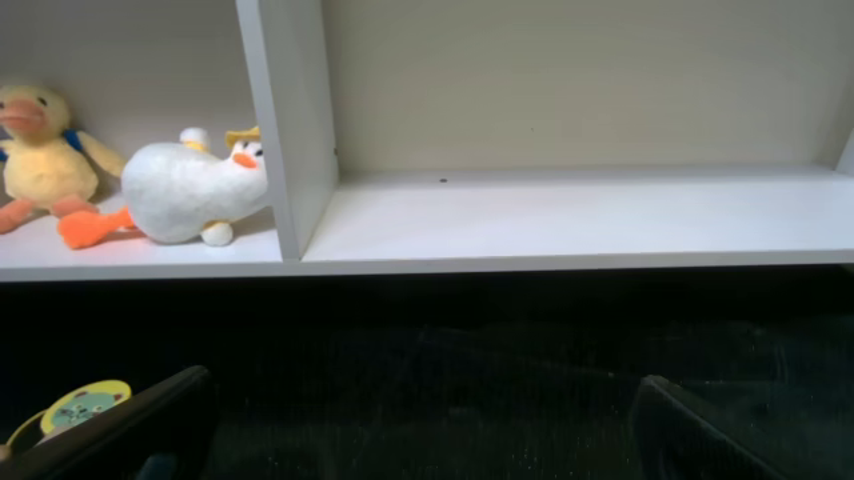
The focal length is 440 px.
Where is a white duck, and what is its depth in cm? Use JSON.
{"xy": [191, 192], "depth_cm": 31.9}
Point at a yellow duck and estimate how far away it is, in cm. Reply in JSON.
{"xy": [48, 174], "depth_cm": 38.0}
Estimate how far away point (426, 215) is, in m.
0.383
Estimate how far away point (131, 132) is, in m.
0.437
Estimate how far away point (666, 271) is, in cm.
43.0
